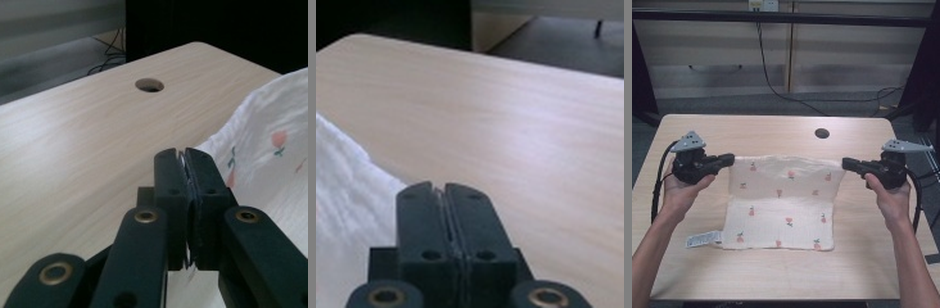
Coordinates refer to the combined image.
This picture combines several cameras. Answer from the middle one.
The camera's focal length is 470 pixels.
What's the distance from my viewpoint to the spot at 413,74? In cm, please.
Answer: 55.8
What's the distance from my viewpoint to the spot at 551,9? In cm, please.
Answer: 170.0
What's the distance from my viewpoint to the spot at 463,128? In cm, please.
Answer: 44.4
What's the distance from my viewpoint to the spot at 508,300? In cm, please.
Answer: 7.1
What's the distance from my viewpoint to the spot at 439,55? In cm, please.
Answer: 59.0
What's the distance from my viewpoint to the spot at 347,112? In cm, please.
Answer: 50.9
